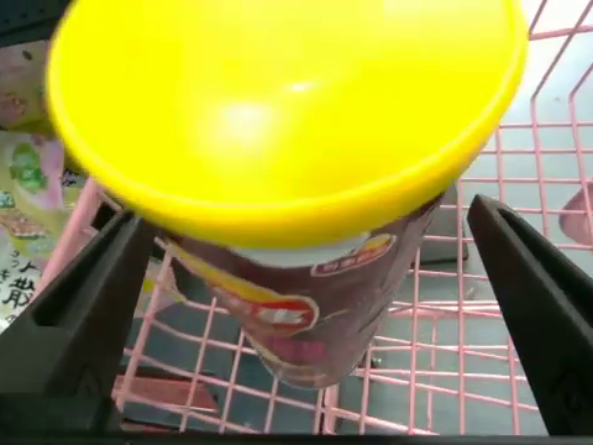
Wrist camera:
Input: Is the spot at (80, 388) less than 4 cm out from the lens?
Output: nope
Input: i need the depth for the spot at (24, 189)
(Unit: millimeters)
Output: Roughly 266 mm.
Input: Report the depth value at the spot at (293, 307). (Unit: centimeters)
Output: 7.6 cm, roughly.
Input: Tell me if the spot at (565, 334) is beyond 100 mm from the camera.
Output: nope
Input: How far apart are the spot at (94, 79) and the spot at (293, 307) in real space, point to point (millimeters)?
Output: Around 51 mm.
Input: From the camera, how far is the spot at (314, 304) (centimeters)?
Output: It's 7.6 cm away.
